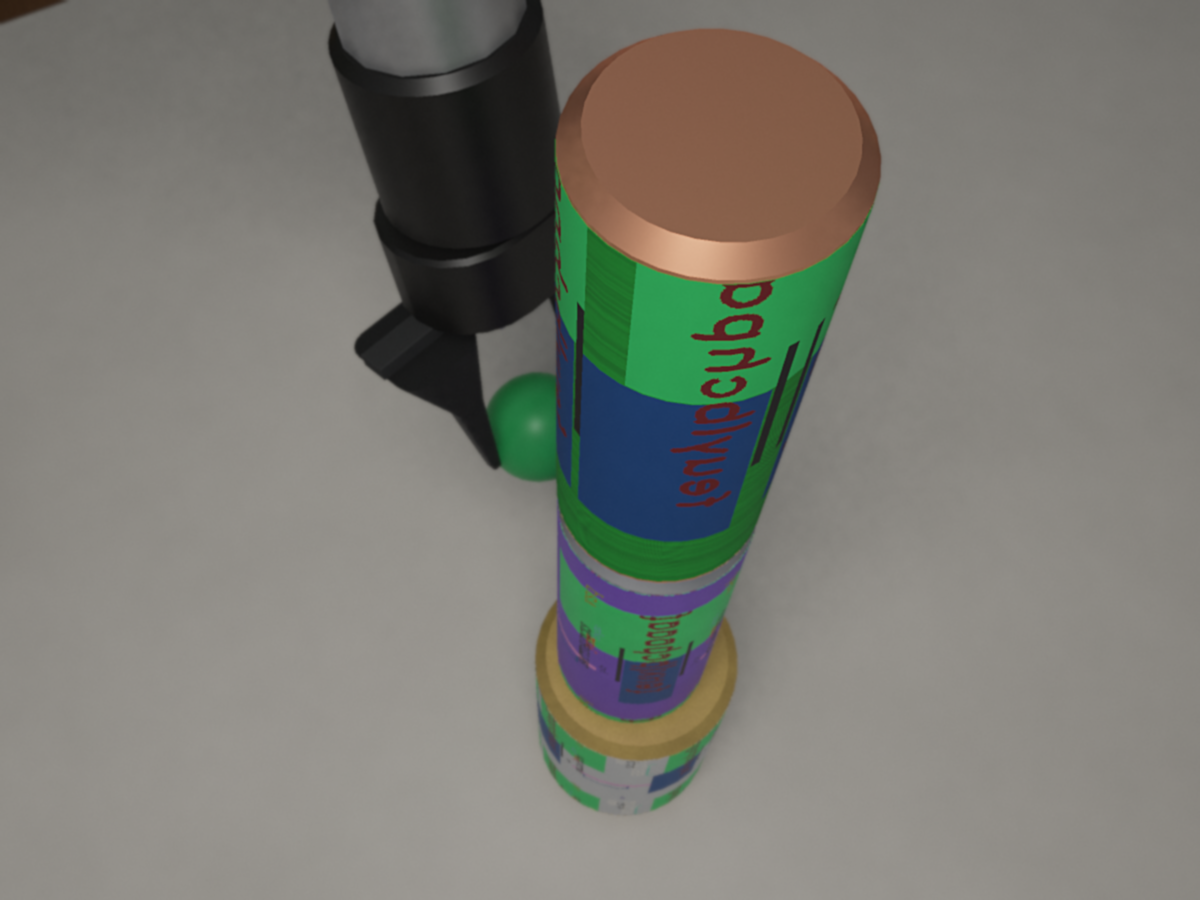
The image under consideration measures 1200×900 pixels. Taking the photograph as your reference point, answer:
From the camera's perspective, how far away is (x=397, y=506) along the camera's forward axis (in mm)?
570

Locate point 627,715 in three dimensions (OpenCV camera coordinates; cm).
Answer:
(0.9, 9.0, 40.0)

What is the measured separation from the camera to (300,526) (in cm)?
56.3

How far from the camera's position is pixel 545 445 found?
0.437m

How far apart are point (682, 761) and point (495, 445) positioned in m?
0.135

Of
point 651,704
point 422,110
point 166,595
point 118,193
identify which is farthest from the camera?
point 118,193

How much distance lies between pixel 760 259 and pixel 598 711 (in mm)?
257

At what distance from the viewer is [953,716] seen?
0.530m

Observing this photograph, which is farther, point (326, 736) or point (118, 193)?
point (118, 193)

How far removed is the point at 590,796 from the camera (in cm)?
48.1

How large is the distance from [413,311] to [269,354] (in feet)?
0.874

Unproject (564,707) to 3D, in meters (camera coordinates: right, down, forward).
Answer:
(-0.013, 0.091, 0.415)

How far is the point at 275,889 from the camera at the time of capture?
0.487 m

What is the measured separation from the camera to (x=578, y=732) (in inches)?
16.25

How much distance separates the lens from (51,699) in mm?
521

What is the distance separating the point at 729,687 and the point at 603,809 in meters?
0.108
